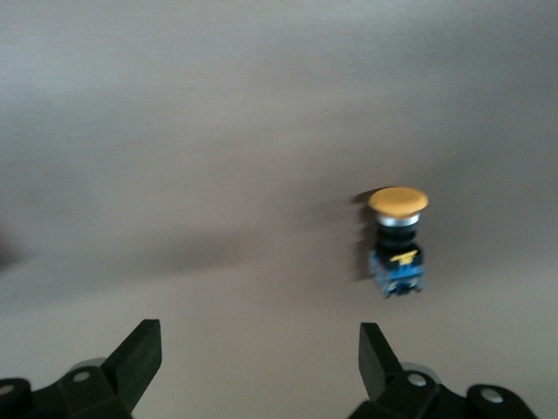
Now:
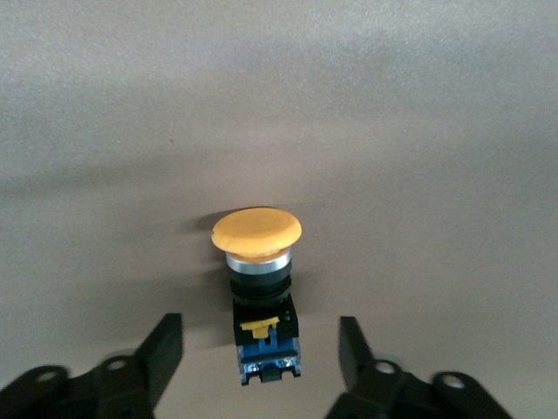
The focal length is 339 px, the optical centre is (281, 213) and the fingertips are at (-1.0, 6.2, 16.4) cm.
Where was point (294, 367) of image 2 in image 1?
[417, 285]
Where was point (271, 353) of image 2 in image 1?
[405, 276]
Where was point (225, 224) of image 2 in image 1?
[377, 196]
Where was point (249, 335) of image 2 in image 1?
[396, 264]
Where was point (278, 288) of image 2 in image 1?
[410, 236]
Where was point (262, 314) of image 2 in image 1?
[402, 251]
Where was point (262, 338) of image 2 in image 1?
[404, 265]
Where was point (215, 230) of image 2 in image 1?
[371, 200]
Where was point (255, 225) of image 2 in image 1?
[397, 197]
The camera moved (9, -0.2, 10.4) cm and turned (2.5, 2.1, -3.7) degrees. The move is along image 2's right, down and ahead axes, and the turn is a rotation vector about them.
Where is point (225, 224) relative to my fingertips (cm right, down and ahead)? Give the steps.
In image 1: (377, 196)
Lens distortion: small
Corrected for the turn = (377, 196) rotated by (-2.5, -2.1, 3.7) degrees = (364, 217)
Disparity in x = 364 - 225 = 139 px
Pixels from centre = 364 - 281 = 83 px
Depth = (focal length × move right - pixels from centre × move ahead) / disparity = (339 × 9 - 83 × 10.4) / 139 = (3051 - 863.2) / 139 = 2187.8 / 139 = 15.7 cm
Right of the camera = (x - centre x) × depth / focal length = (225 - 281) × 15.7 / 339 = -2.6 cm
Down from the camera = (y - centre y) × depth / focal length = (224 - 213) × 15.7 / 339 = 0.5 cm
From the fingertips = (right, down, depth) - fingertips = (-2.6, 0.5, 15.7) - (-1.0, 6.2, 16.4) = (-1.6, -5.7, -0.7) cm
Between the fingers? no
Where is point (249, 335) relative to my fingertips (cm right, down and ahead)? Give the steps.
In image 1: (396, 264)
Lens distortion: small
Corrected for the turn = (396, 264) rotated by (-2.5, -2.1, 3.7) degrees = (379, 285)
Disparity in x = 379 - 249 = 130 px
Pixels from centre = 379 - 281 = 98 px
Depth = (focal length × move right - pixels from centre × move ahead) / disparity = (339 × 9 - 98 × 10.4) / 130 = (3051 - 1019.2) / 130 = 2031.8 / 130 = 15.6 cm
Right of the camera = (x - centre x) × depth / focal length = (249 - 281) × 15.6 / 339 = -1.5 cm
Down from the camera = (y - centre y) × depth / focal length = (335 - 213) × 15.6 / 339 = 5.6 cm
From the fingertips = (right, down, depth) - fingertips = (-1.5, 5.6, 15.6) - (-1.0, 6.2, 16.4) = (-0.5, -0.6, -0.8) cm
Between the fingers? yes
